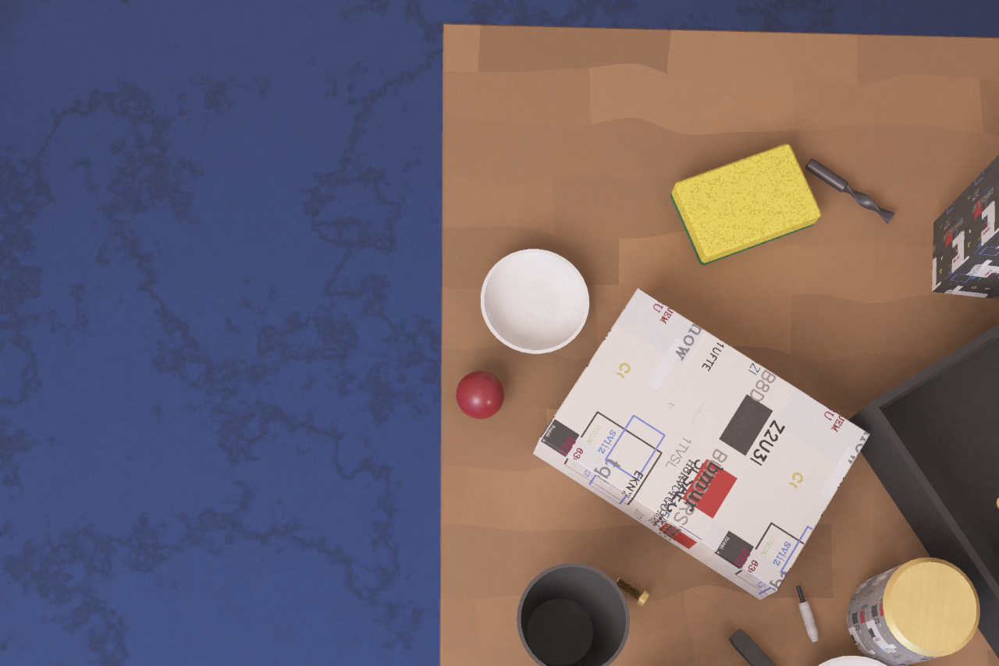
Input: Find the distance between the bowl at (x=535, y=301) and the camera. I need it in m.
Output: 1.40 metres.
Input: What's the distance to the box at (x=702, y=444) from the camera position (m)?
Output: 1.32 metres.
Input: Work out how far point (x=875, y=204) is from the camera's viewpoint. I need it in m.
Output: 1.44 metres.
